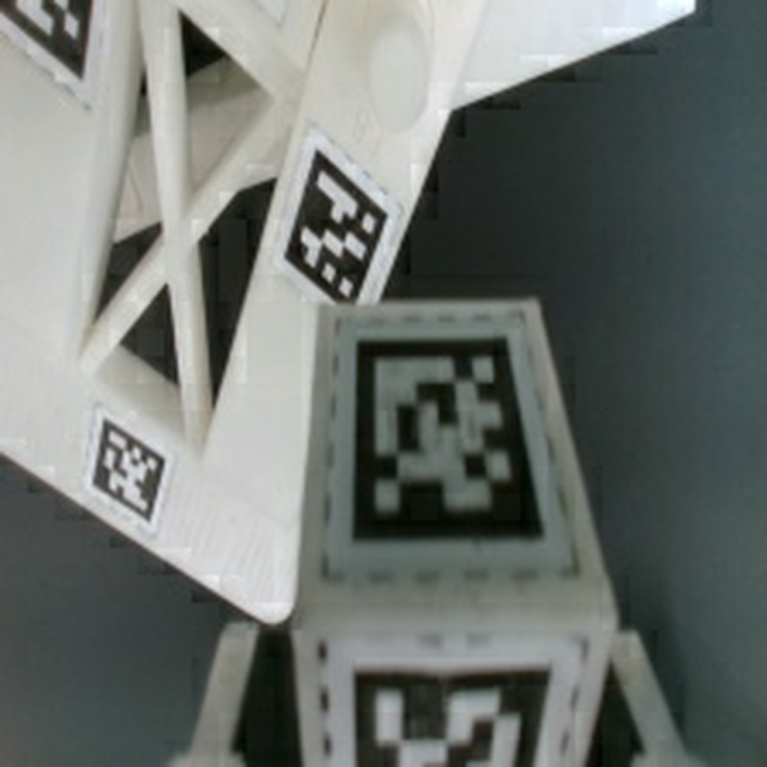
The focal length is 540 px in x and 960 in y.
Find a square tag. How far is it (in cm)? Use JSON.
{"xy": [337, 234], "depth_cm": 14.0}
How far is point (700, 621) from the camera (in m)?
0.332
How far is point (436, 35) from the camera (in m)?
0.124
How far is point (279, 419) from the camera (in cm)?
16.3
